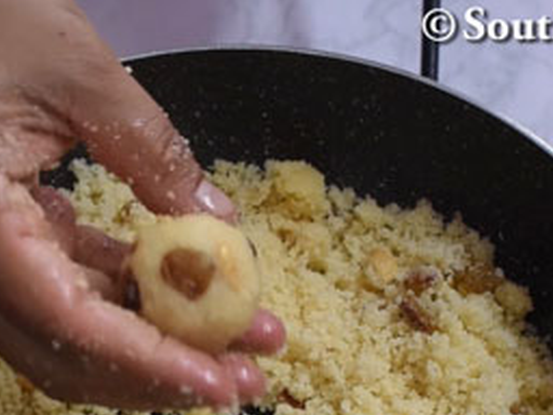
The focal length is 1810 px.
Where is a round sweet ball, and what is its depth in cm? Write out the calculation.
Position in the image: (195, 279)
Opposite edges: (152, 223), (238, 336)
Apparent span = sqrt((238 - 152)^2 + (336 - 223)^2) = 142 px
Actual span ≈ 3.9 cm
Depth = focal length * actual span / apparent span = 1810 * 3.9 / 142 = 49.7 cm
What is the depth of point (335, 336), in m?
0.602
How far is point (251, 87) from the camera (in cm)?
62.7
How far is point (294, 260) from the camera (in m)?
0.623
